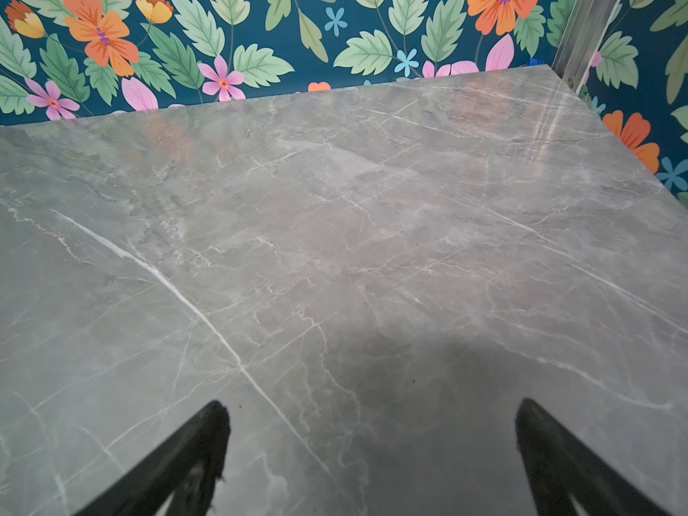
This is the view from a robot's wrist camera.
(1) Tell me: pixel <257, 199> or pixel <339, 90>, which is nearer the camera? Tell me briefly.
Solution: pixel <257, 199>
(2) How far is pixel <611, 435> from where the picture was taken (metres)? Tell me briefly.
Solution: That's 0.131 metres.
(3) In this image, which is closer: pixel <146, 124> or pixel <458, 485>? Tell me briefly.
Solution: Pixel <458, 485> is the nearer one.
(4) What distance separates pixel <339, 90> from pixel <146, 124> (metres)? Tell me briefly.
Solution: Roughly 0.244 metres.
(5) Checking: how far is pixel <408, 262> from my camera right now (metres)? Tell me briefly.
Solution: Pixel <408, 262> sits about 0.205 metres away.
